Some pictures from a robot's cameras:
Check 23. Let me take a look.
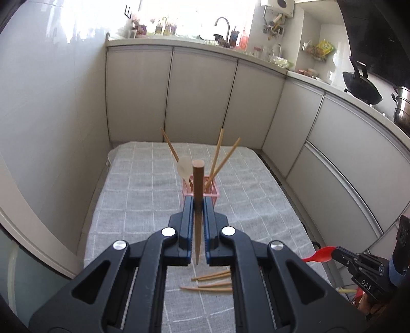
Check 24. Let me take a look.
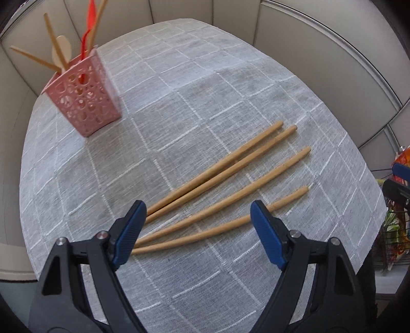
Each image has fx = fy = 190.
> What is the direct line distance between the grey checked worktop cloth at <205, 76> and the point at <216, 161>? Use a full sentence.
The direct distance between the grey checked worktop cloth at <205, 76> and the point at <216, 161> works out to 5.2 in.
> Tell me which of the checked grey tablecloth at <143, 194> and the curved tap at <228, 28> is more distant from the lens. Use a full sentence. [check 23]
Depth comparison of the checked grey tablecloth at <143, 194> and the curved tap at <228, 28>: the farther is the curved tap.
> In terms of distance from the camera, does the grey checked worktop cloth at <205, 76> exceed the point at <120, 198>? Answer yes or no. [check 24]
yes
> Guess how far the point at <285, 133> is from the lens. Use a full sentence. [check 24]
The point at <285, 133> lies at roughly 6.5 in from the camera.
